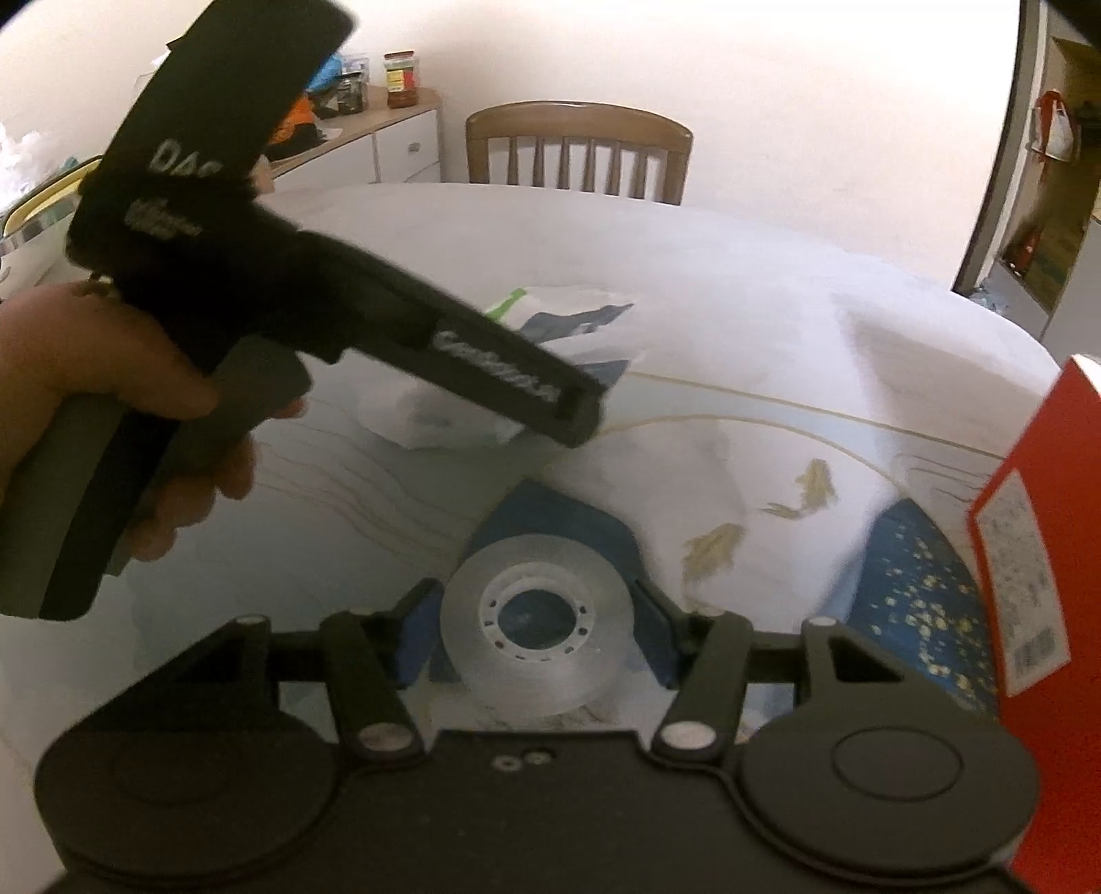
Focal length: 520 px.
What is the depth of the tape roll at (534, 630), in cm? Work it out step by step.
Physical size ≈ 5.2 cm
Opposite edges: (454, 666), (623, 581)
Size in pixels = √((623 − 454)² + (666 − 581)²) = 189 px
Distance = focal length × physical size ÷ size in pixels = 520 × 5.2 ÷ 189 = 14.3 cm
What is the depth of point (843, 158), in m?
0.763
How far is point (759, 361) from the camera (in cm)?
26.9
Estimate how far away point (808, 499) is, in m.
0.201
